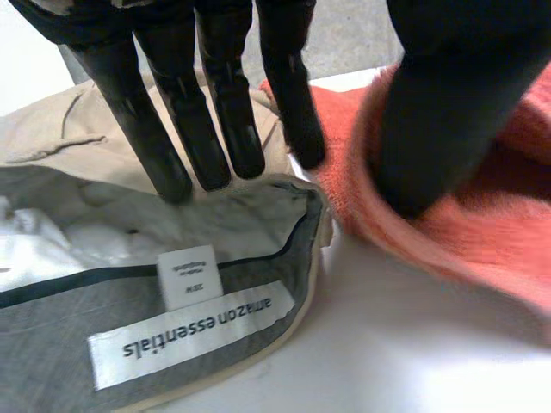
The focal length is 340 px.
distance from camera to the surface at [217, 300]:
12.6 centimetres
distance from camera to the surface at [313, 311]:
13.0 centimetres
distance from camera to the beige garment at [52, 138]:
26.2 centimetres
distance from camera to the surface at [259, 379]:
11.0 centimetres
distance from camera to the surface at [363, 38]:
58.3 centimetres
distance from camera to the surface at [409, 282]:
13.6 centimetres
